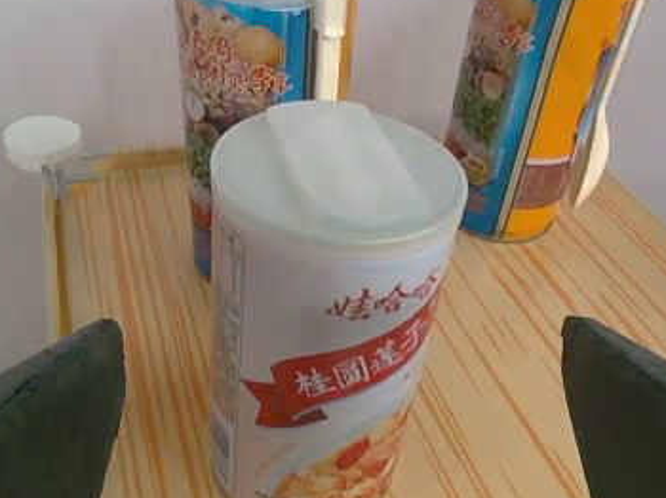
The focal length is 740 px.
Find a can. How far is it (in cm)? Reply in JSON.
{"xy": [339, 202], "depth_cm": 17.4}
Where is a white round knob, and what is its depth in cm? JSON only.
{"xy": [39, 141], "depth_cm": 35.2}
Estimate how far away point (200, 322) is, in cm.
30.5
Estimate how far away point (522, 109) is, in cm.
32.3
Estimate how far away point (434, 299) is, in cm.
19.7
